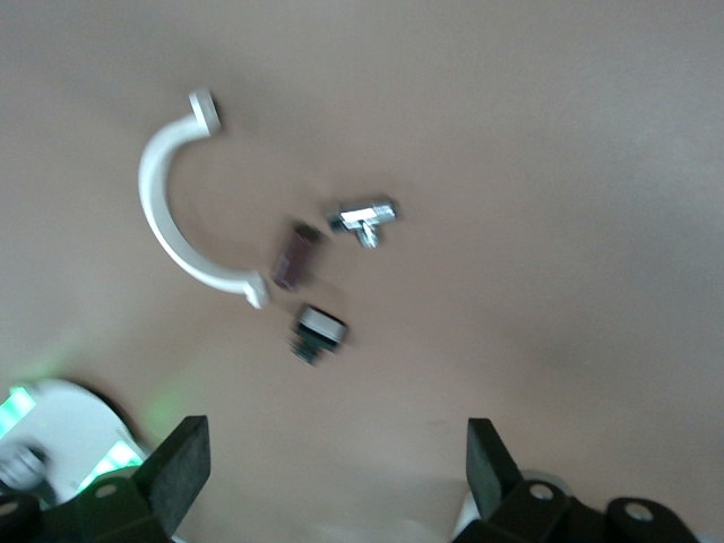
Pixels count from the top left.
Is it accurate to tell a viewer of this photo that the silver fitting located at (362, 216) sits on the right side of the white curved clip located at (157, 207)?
yes

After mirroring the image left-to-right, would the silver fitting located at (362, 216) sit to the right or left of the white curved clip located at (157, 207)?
left

